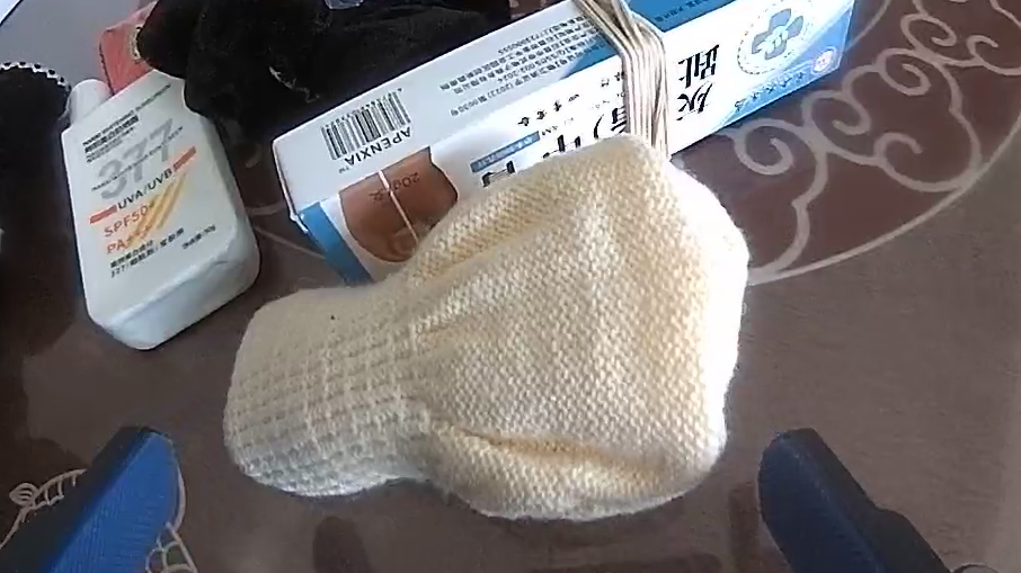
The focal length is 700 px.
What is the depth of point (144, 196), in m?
0.176
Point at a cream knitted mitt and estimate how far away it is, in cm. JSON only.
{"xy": [549, 351], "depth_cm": 10.0}
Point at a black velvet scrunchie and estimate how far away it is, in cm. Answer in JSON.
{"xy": [260, 56], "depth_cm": 17.3}
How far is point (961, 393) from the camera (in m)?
0.120
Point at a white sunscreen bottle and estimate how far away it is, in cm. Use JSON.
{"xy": [167, 244], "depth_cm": 16.2}
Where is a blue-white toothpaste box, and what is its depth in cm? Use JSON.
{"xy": [748, 10], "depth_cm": 13.4}
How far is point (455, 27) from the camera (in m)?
0.154
